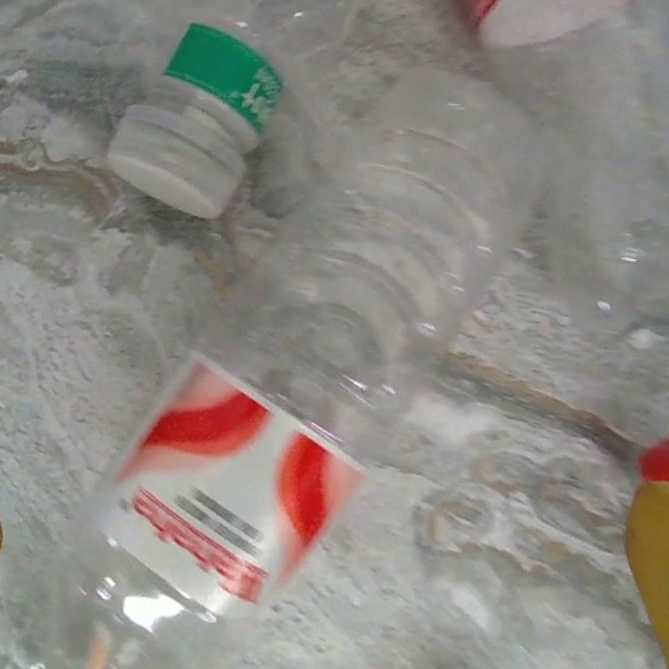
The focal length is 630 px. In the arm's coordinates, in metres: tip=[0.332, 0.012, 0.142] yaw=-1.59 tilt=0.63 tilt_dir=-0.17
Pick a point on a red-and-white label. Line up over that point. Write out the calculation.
Red-and-white label: pixel (231, 488)
Going straight down, the gripper lands at: (283, 473)
Gap right in the picture ≈ -0.013 m
Gap up in the picture ≈ -0.003 m
Picture right, in the arm's axes = (cos(yaw), sin(yaw)) = (cos(-1.59), sin(-1.59)) = (-0.019, -1.000)
Picture up, in the arm's axes = (-sin(yaw), cos(yaw)) = (1.000, -0.019)
Move = gap right · picture right + gap up · picture up = -0.013 · (-0.019, -1.000) + (-0.003) · (1.000, -0.019) = (-0.003, 0.013) m
Target = tip + move = (0.332, 0.012) + (-0.003, 0.013) = (0.329, 0.025) m
Distance to move = √((-0.003)² + 0.013²) = 0.013 m
Lined up before the move (within 0.02 m)? 0.013 < 0.02, so yes
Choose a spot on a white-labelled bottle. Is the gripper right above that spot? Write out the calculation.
White-labelled bottle: pixel (194, 532)
Going straight down, the gripper lands at: (283, 473)
Gap right in the picture ≈ -0.022 m
Gap up in the picture ≈ -0.013 m
Picture right, in the arm's axes = (cos(yaw), sin(yaw)) = (cos(-1.59), sin(-1.59)) = (-0.019, -1.000)
Picture up, in the arm's axes = (-sin(yaw), cos(yaw)) = (1.000, -0.019)
Move = gap right · picture right + gap up · picture up = -0.022 · (-0.019, -1.000) + (-0.013) · (1.000, -0.019) = (-0.013, 0.022) m
Target = tip + move = (0.332, 0.012) + (-0.013, 0.022) = (0.319, 0.034) m
Distance to move = √((-0.013)² + 0.022²) = 0.026 m
Lined up (within 0.02 m)? 0.026 ≥ 0.02, so no
